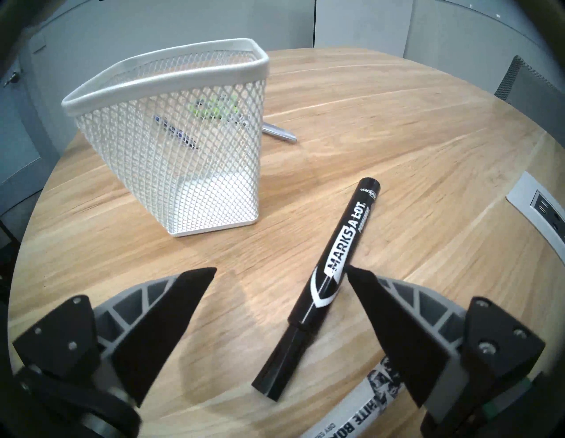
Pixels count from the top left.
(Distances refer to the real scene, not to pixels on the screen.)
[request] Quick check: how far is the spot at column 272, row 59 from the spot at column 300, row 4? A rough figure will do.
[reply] 1.70 metres.
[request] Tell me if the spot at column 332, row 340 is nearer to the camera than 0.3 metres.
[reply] Yes.
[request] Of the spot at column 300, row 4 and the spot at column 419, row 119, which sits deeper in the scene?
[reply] The spot at column 300, row 4.
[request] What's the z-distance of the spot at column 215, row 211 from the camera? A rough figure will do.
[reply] 0.15 metres.
